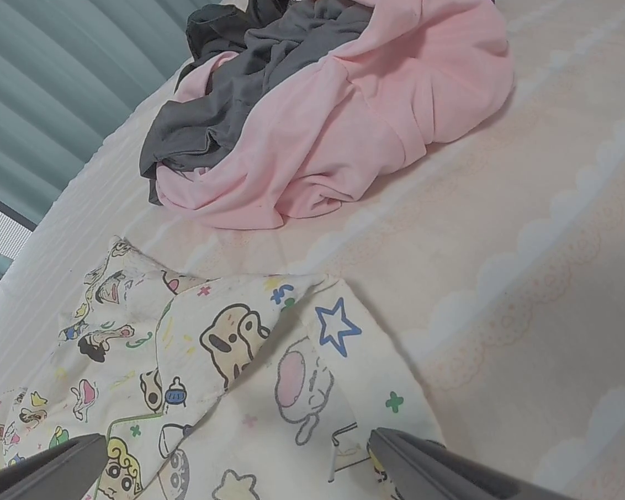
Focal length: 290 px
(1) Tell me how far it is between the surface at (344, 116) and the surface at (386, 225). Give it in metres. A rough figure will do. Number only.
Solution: 0.07
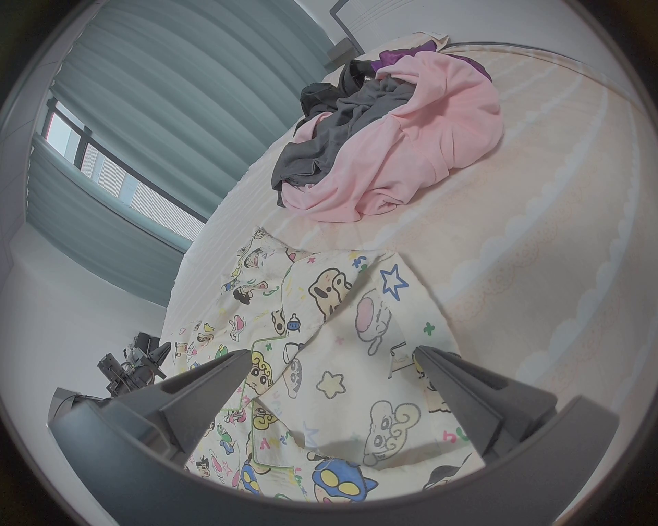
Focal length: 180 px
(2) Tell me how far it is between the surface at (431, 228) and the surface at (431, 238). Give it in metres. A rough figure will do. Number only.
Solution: 0.01
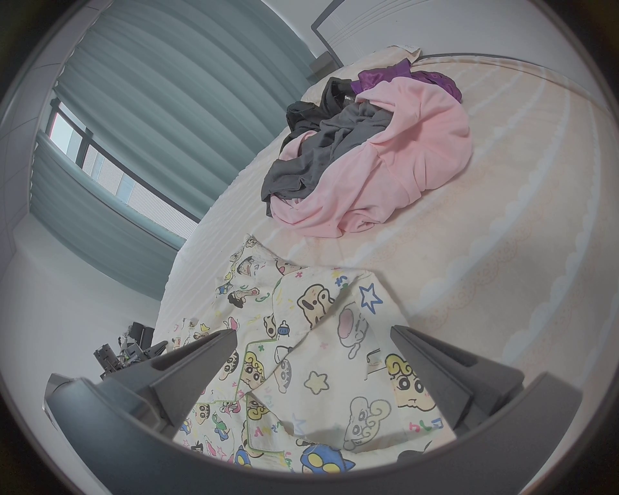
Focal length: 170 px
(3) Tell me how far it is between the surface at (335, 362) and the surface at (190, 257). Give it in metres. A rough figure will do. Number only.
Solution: 0.88
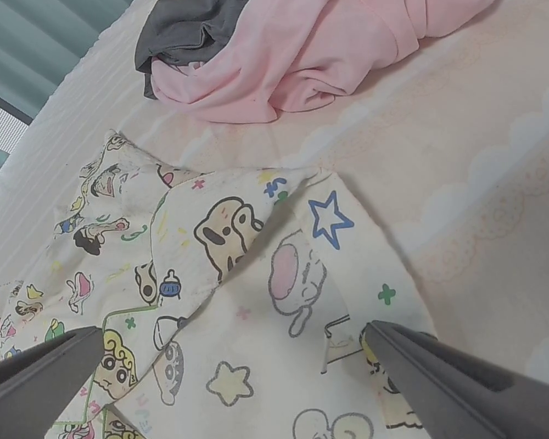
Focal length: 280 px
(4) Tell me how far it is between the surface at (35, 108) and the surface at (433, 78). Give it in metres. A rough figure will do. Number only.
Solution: 1.77
